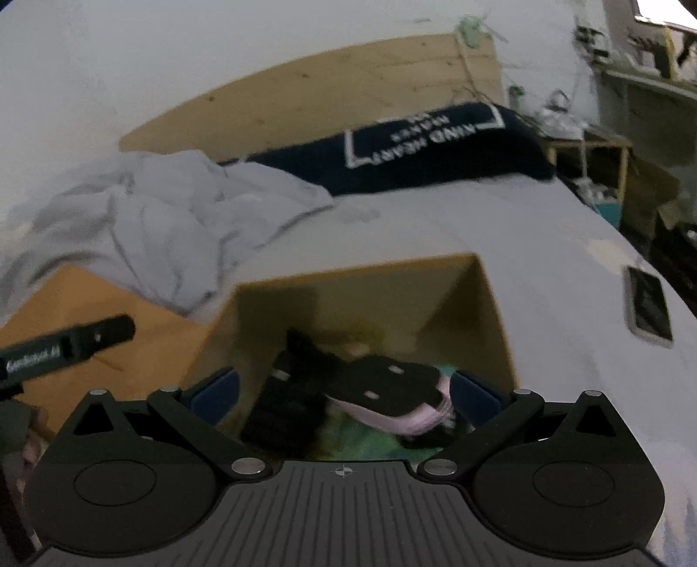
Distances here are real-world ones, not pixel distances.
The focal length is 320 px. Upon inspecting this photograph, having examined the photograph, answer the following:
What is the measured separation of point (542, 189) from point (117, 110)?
1.50 meters

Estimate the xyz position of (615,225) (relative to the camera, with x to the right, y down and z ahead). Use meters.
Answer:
(0.949, -0.238, 0.836)

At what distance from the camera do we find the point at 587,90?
84.9 centimetres

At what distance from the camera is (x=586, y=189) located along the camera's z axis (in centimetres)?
85.4

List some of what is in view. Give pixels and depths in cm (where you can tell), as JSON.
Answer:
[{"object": "upturned pink-and-black mouse", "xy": [392, 388], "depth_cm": 22.8}, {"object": "green patterned packet", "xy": [349, 441], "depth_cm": 24.4}, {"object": "phone", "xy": [649, 305]}, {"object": "open tan cardboard box", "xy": [492, 305], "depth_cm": 26.1}, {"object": "dark navy pillow", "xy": [427, 148], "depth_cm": 73.0}, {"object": "wooden headboard", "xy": [305, 87], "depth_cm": 91.8}]

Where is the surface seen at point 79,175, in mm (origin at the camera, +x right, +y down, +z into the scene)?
(-690, -307, 605)

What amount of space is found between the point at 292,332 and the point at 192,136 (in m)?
1.00

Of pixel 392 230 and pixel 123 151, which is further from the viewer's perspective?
pixel 123 151

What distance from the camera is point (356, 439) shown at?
24.2 cm

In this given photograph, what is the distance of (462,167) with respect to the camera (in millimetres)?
715

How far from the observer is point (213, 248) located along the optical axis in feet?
1.98

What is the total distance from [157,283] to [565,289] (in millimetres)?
670

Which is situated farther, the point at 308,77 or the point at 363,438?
the point at 308,77

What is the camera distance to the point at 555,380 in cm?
29.3

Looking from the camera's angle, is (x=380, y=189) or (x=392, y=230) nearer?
(x=392, y=230)

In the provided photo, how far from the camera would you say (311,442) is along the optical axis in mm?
297

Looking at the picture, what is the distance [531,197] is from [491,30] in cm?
73.9

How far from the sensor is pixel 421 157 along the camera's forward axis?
2.427ft
